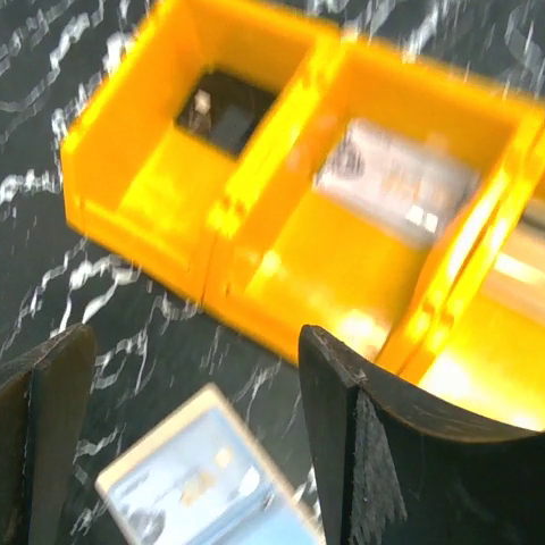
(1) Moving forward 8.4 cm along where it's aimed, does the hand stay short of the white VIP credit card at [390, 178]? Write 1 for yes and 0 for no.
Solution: 1
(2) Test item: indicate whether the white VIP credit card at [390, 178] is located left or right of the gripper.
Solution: Right, as far as I can tell.
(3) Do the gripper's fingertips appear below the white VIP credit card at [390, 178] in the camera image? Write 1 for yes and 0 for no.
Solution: 1.
